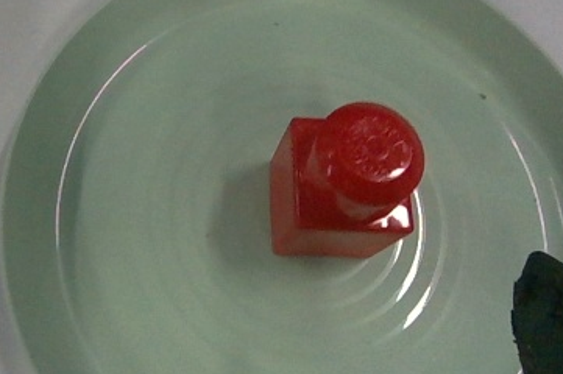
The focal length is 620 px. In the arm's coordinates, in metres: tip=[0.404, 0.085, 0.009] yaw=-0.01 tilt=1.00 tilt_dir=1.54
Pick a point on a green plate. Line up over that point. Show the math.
Green plate: pixel (158, 357)
Where the gripper would land: (220, 336)
Gap right in the picture ≈ -0.018 m
Gap up in the picture ≈ -0.006 m
Picture right, in the arm's axes = (cos(yaw), sin(yaw)) = (cos(-0.01), sin(-0.01)) = (1.000, -0.010)
Picture up, in the arm's axes = (-sin(yaw), cos(yaw)) = (0.010, 1.000)
Move = gap right * picture right + gap up * picture up = -0.018 * (1.000, -0.010) + (-0.006) * (0.010, 1.000) = (-0.018, -0.006) m
Target = tip + move = (0.404, 0.085) + (-0.018, -0.006) = (0.386, 0.079) m
Distance to move = sqrt((-0.018)^2 + (-0.006)^2) = 0.019 m
Lined up to begin with (within 0.02 m)? 0.019 < 0.02, so yes
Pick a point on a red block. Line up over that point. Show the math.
Red block: pixel (343, 184)
Where the gripper would land: (220, 336)
Gap right in the picture ≈ 0.026 m
Gap up in the picture ≈ 0.028 m
Picture right, in the arm's axes = (cos(yaw), sin(yaw)) = (cos(-0.01), sin(-0.01)) = (1.000, -0.010)
Picture up, in the arm's axes = (-sin(yaw), cos(yaw)) = (0.010, 1.000)
Move = gap right * picture right + gap up * picture up = 0.026 * (1.000, -0.010) + 0.028 * (0.010, 1.000) = (0.026, 0.028) m
Target = tip + move = (0.404, 0.085) + (0.026, 0.028) = (0.430, 0.113) m
Distance to move = sqrt(0.026^2 + 0.028^2) = 0.038 m
Lined up to begin with (within 0.02 m)? 0.038 >= 0.02, so no
